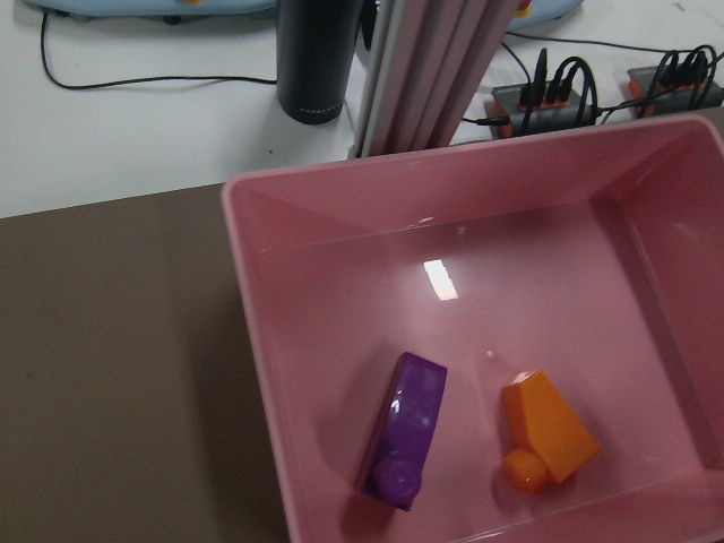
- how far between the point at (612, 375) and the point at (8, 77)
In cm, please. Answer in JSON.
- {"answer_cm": 61.9}
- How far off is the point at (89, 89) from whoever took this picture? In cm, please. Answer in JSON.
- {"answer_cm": 53.0}
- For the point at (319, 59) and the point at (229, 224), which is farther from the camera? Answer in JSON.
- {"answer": "point at (319, 59)"}
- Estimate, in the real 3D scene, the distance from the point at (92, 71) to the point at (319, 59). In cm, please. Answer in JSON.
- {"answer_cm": 25.3}
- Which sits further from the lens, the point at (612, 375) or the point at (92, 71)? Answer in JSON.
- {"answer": "point at (92, 71)"}
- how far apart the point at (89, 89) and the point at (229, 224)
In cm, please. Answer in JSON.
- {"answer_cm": 36.0}
